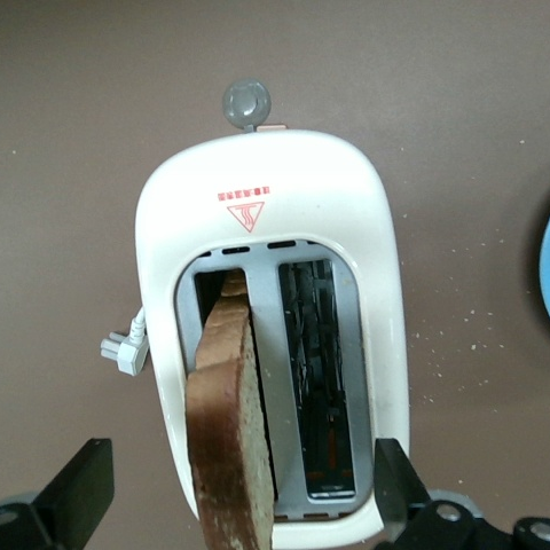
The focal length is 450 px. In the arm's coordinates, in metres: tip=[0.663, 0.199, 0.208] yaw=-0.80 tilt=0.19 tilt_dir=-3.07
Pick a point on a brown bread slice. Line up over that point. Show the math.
Brown bread slice: pixel (233, 435)
Spot straight below the gripper: (245, 448)
Error right in the image ≈ -0.002 m
Error up in the image ≈ 0.011 m
Image right, in the arm's axes = (cos(yaw), sin(yaw)) = (cos(-0.80), sin(-0.80)) = (0.697, -0.717)
Image up, in the arm's axes = (-sin(yaw), cos(yaw)) = (0.717, 0.697)
Move = error right × image right + error up × image up = -0.002 × (0.697, -0.717) + 0.011 × (0.717, 0.697) = (0.006, 0.009) m
Goal = tip + move = (0.663, 0.199) + (0.006, 0.009) = (0.669, 0.208) m
Distance to move = √(0.006² + 0.009²) = 0.011 m
Lined up to begin with (within 0.02 m)? 0.011 < 0.02, so yes
